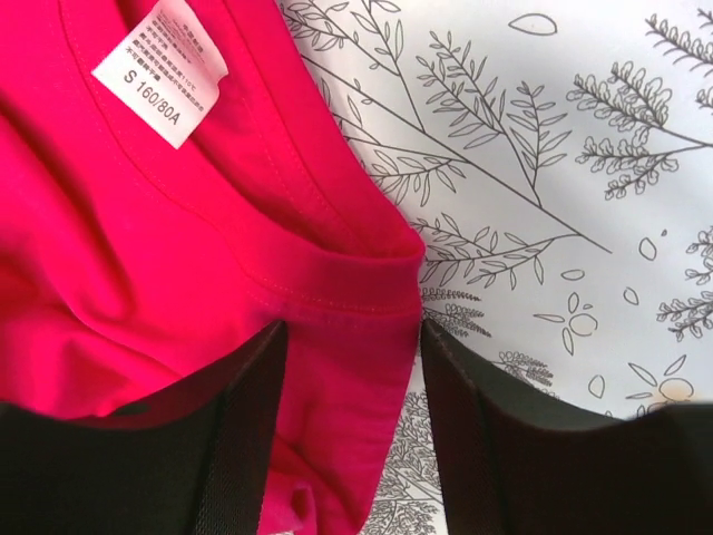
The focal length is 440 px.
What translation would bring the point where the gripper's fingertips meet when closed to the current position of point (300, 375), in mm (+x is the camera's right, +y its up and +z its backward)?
(-18, -17, -4)

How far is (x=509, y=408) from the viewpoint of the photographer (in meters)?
0.075

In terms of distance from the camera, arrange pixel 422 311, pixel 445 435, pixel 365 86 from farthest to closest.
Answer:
1. pixel 422 311
2. pixel 365 86
3. pixel 445 435

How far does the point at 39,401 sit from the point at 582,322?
0.211 metres

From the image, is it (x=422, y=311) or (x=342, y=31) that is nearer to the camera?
(x=342, y=31)

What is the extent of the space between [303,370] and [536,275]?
83 mm

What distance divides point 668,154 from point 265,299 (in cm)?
12.0

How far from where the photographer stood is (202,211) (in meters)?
0.136

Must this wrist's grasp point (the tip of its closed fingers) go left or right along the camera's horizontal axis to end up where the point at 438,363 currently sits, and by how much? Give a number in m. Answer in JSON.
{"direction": "right", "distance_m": 0.022}

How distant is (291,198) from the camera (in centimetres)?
13.1

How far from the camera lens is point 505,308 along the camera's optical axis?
141 mm

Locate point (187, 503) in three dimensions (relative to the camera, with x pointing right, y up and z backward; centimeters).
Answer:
(-2.5, -3.4, -6.4)

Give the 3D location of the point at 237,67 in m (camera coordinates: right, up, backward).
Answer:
(-0.032, 0.056, -0.118)

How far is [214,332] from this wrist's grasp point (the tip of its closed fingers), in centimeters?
5.0

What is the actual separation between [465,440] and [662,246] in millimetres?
85

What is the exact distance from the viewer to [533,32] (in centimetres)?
11.0

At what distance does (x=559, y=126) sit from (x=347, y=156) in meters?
0.059

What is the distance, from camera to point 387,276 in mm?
130

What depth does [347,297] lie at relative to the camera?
0.440 ft

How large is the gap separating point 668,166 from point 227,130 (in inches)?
4.77

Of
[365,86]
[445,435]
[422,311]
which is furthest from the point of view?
[422,311]

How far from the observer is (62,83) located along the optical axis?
0.129 meters

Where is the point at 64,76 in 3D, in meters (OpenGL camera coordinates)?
(-0.087, 0.058, -0.128)

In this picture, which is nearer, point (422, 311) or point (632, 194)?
point (632, 194)

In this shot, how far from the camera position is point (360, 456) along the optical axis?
0.554ft

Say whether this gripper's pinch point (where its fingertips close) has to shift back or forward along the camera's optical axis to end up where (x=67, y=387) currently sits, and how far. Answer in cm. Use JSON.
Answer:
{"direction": "forward", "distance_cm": 2.6}

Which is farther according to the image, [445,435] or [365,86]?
[365,86]
